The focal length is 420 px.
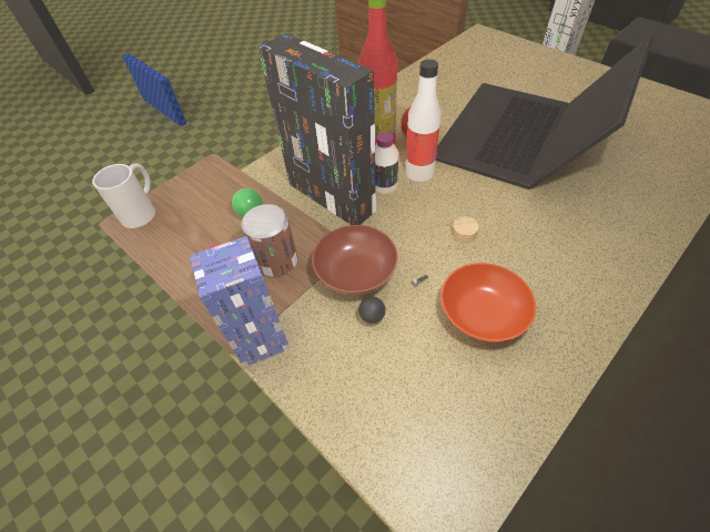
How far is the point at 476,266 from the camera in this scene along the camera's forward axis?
2.267ft

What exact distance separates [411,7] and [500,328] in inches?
57.48

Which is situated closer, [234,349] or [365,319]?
[234,349]

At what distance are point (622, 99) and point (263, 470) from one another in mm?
1199

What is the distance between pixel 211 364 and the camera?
1.38 metres

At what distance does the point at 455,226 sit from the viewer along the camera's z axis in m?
0.76

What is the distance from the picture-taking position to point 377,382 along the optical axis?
0.62 meters

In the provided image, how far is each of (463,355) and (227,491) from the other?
34.06 inches

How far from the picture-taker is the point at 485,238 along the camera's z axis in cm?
77.1

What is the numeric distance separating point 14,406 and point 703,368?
1708 mm

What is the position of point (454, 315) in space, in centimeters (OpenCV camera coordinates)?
(15.6, 7.7, 66.4)

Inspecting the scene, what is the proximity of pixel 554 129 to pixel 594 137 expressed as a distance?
0.24 meters

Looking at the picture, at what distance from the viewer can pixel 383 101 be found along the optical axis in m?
0.84

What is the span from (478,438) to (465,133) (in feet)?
2.13

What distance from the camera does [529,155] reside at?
883mm

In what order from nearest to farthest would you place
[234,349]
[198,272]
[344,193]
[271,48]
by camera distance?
[198,272] < [234,349] < [271,48] < [344,193]

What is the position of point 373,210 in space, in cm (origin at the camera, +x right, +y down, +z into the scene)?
(3.5, -10.8, 81.3)

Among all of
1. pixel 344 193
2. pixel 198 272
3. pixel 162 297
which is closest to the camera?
pixel 198 272

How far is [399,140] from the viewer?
37.70 inches

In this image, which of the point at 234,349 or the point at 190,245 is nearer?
the point at 234,349

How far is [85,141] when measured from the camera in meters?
2.16

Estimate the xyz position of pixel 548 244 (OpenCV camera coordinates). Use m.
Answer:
(0.345, -0.039, 0.755)

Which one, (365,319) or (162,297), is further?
(162,297)
